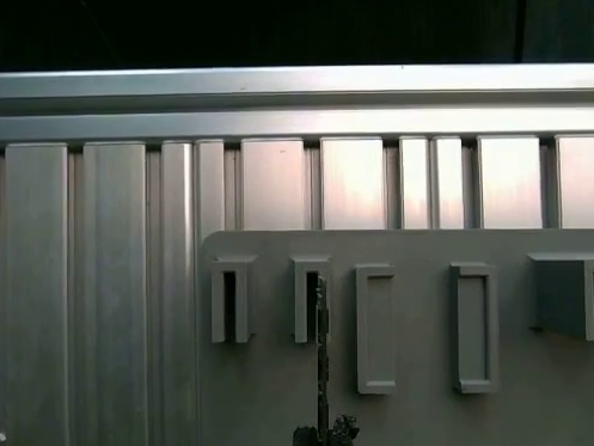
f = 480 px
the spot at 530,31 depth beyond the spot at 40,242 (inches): 33.9
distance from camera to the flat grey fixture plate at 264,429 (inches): 8.8
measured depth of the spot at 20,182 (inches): 9.2
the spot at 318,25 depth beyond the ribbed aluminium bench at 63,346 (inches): 33.3
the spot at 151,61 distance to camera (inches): 41.6
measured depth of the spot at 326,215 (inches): 9.2
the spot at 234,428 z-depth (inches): 8.8
